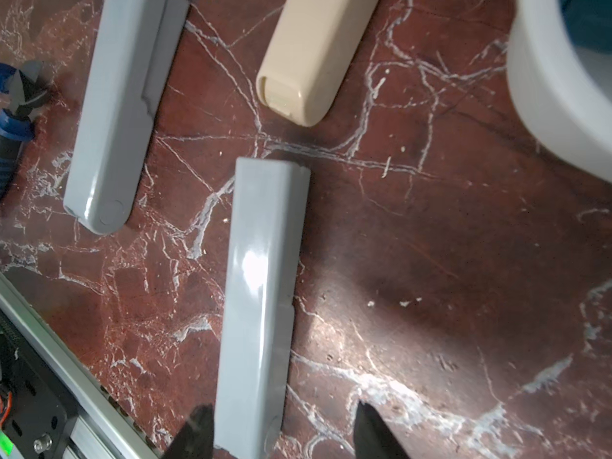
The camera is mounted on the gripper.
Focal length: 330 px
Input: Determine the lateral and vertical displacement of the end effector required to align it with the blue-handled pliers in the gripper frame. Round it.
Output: left: 21 centimeters, then up: 8 centimeters
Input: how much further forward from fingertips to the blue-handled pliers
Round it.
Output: about 21 centimeters
